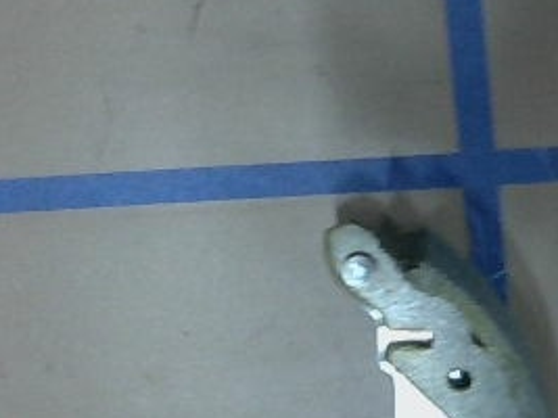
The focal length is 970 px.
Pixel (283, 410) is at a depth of 12 inches.
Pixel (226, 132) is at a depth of 11 inches.
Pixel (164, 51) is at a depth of 11 inches.
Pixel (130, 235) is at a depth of 11 inches.
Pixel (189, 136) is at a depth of 11 inches.
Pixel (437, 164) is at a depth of 10 inches.
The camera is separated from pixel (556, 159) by 10 inches.
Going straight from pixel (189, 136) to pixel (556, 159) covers 4 inches.
